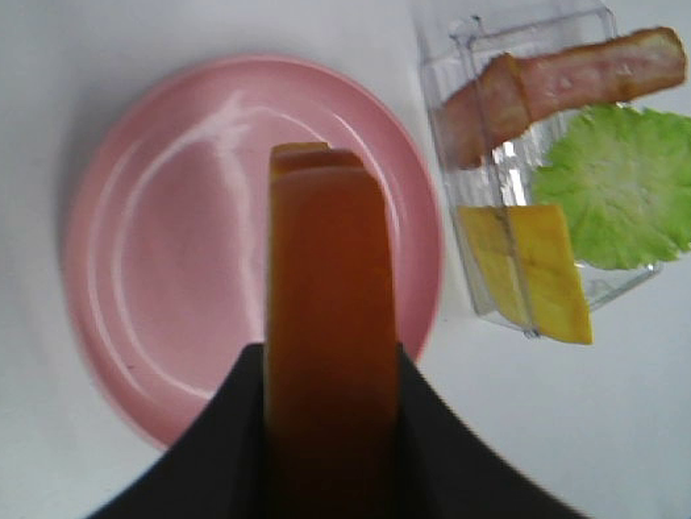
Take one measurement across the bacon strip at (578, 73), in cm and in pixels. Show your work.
Real size ≈ 15.3 cm
Endpoints: (441, 129), (676, 34)
Apparent size = √((676 - 441)² + (129 - 34)²) = 253 px
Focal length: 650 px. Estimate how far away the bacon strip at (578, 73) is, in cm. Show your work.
Distance = focal length · real size / apparent size = 650 · 15.3 / 253 = 39.3 cm
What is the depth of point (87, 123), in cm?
31.5
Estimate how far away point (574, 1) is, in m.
0.457
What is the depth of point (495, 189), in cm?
38.2
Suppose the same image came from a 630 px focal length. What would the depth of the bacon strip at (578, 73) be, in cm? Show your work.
Distance = focal length · real size / apparent size = 630 · 15.3 / 253 = 38.1 cm
